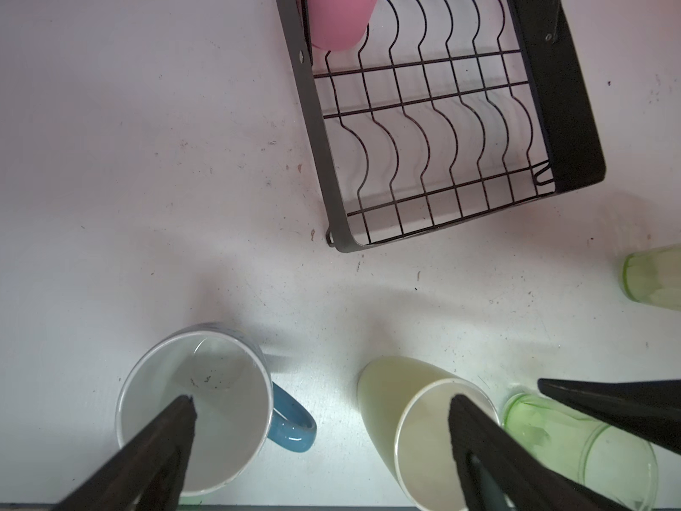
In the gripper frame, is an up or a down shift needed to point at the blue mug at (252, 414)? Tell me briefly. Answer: The gripper should go down.
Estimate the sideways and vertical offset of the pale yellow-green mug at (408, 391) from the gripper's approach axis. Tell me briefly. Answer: You'd move 6.2 centimeters to the right and 8.2 centimeters down.
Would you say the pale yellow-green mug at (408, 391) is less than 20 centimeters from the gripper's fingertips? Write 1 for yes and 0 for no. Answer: 1
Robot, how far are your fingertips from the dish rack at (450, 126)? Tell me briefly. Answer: Distance is 30.6 centimeters.
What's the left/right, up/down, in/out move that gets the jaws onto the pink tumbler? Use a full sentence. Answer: Move the gripper 1.9 centimeters to the right, 14.4 centimeters up and 23.7 centimeters forward.
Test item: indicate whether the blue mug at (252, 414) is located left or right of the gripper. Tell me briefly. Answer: Left.
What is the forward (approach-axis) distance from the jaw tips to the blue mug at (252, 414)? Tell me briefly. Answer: Around 5.9 centimeters forward.
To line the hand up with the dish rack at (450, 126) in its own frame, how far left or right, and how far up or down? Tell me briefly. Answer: Shift 14.2 centimeters to the right and 6.3 centimeters up.
